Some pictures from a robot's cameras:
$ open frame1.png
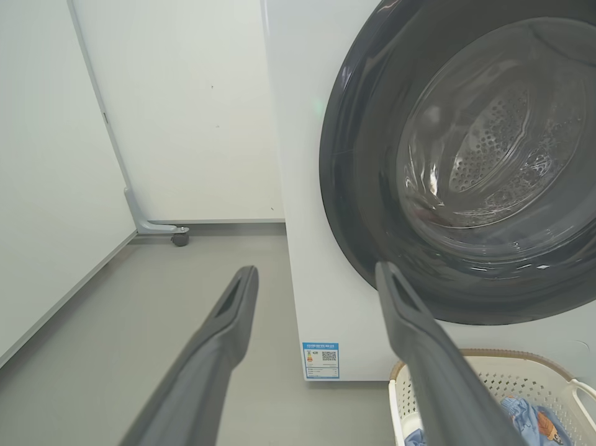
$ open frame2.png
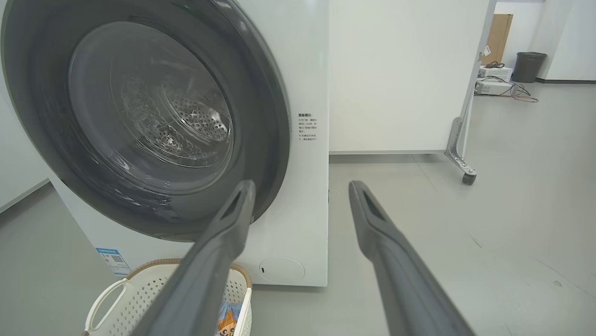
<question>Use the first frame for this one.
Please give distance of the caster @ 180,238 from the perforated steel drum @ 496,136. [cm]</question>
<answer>About 98.0 cm.</answer>
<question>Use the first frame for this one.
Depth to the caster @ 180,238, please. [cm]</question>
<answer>About 108.9 cm.</answer>
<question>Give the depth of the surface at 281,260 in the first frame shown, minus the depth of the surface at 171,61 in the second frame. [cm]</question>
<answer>60.3 cm.</answer>
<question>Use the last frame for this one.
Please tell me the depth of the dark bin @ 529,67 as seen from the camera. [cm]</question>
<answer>About 238.1 cm.</answer>
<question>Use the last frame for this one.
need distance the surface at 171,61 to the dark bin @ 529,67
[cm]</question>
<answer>About 328.9 cm.</answer>
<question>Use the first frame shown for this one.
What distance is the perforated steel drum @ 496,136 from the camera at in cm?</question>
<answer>About 39.8 cm.</answer>
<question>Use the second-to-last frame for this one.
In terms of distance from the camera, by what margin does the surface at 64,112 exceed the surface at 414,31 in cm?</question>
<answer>About 49.1 cm.</answer>
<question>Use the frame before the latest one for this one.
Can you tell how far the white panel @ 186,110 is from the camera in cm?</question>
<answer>About 89.8 cm.</answer>
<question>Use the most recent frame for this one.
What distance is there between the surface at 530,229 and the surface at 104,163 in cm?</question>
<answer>About 111.5 cm.</answer>
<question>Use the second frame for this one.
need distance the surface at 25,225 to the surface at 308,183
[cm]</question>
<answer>About 117.5 cm.</answer>
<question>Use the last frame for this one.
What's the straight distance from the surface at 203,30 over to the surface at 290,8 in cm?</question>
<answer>About 11.0 cm.</answer>
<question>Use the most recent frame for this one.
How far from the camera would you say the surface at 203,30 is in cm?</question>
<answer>About 29.8 cm.</answer>
